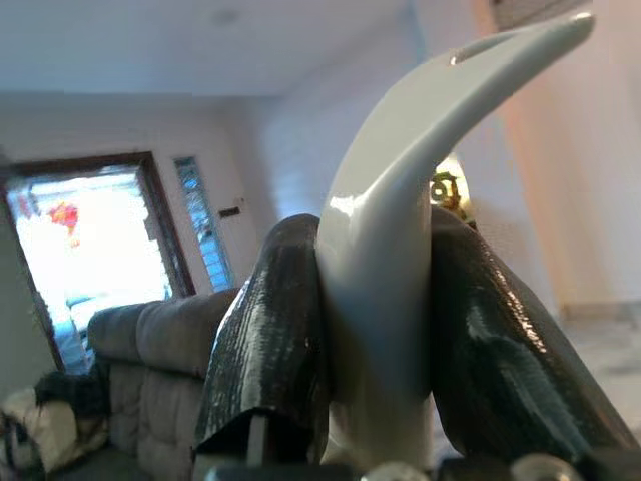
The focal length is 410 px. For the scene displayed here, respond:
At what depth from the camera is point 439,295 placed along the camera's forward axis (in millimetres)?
65

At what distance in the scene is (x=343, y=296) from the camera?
65mm

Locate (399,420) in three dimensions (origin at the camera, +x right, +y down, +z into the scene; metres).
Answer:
(0.014, 0.035, 0.074)

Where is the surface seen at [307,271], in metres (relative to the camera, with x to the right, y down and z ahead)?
(-0.002, 0.006, 0.068)

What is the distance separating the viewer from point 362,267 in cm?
6.2

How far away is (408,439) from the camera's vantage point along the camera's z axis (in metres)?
0.077

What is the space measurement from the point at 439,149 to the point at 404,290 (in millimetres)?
22

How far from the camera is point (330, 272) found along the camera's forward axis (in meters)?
0.066

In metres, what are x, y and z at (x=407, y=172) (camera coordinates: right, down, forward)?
(0.012, -0.009, 0.058)

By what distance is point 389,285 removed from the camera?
63 millimetres

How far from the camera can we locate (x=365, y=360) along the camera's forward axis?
6.8 centimetres

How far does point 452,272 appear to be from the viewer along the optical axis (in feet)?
0.213

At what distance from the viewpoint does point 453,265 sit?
0.066 metres
